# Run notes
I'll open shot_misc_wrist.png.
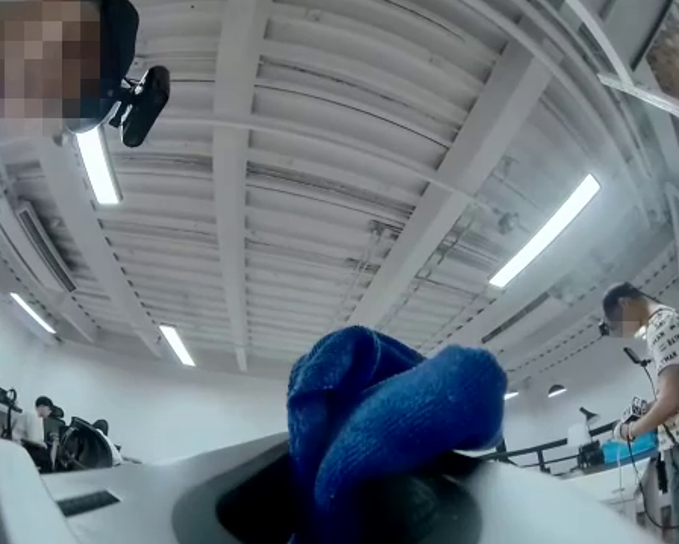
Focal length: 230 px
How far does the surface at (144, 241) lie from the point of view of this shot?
about 203 cm
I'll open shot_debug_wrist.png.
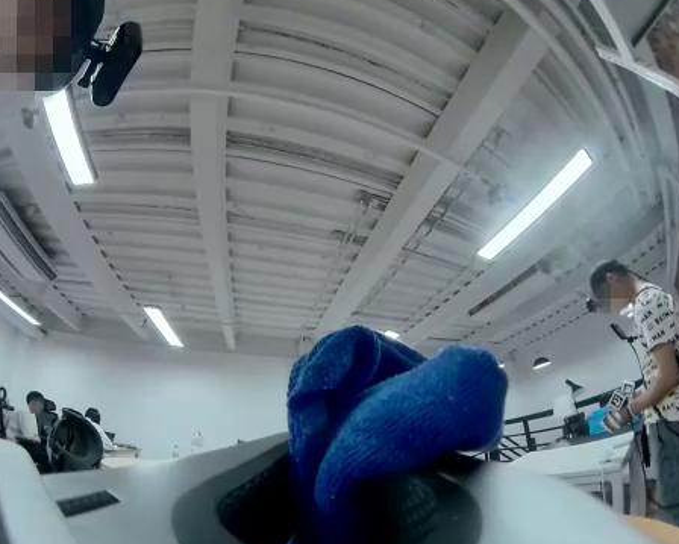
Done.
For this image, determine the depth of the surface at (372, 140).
about 162 cm
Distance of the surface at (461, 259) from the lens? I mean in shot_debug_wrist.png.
about 270 cm
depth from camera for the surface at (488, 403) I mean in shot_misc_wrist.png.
about 6 cm
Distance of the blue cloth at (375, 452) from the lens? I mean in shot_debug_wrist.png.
about 6 cm
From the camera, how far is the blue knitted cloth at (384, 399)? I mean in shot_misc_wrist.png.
about 7 cm
